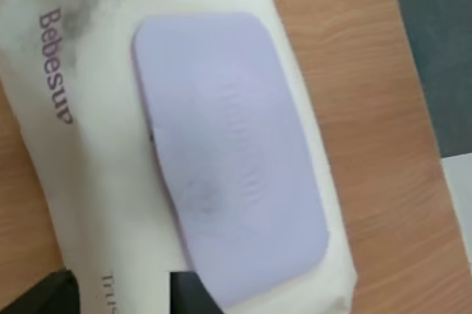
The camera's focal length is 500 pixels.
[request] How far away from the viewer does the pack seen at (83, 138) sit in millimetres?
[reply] 180
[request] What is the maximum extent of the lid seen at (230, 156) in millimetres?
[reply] 111
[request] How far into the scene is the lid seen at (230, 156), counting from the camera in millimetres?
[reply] 190
